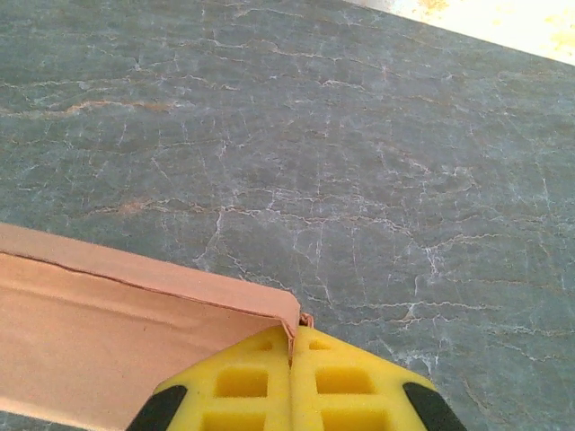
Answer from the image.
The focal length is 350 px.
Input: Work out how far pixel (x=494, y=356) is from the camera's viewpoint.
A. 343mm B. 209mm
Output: B.
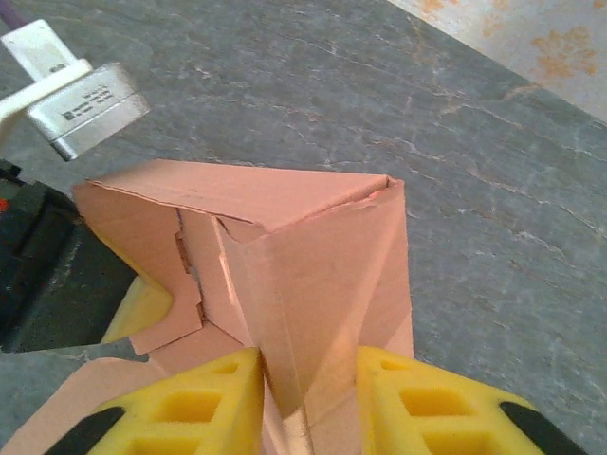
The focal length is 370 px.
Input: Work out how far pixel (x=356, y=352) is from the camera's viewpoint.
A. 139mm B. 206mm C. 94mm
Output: C.
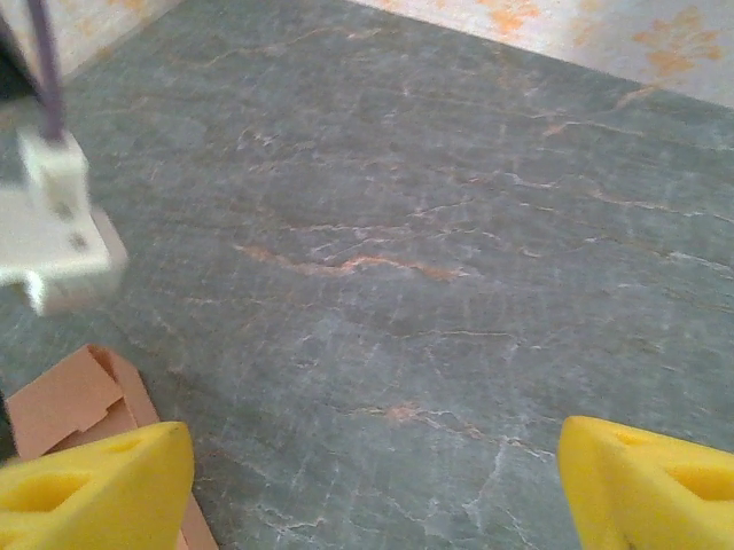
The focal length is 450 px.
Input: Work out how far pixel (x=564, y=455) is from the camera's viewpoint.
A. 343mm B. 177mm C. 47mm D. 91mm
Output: D.
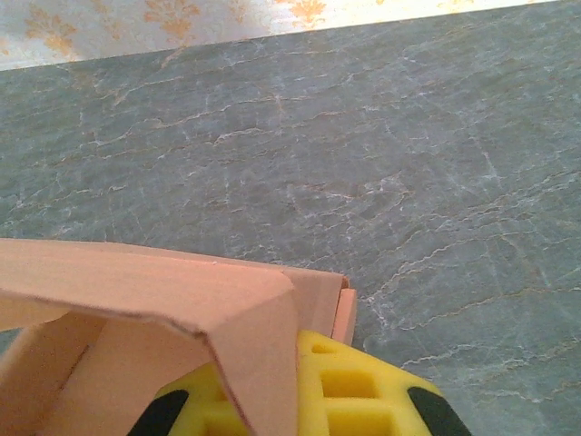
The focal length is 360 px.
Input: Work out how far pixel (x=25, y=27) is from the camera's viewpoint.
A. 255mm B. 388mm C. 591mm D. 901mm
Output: B.
